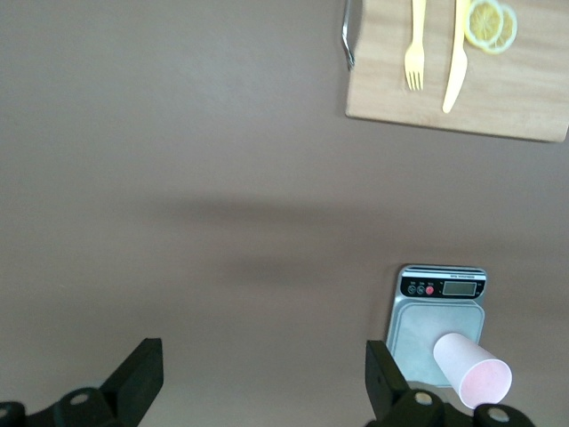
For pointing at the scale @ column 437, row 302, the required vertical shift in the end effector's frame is down.
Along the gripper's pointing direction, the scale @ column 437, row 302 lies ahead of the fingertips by 34.1 centimeters.
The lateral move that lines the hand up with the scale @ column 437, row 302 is 23.5 centimeters right.
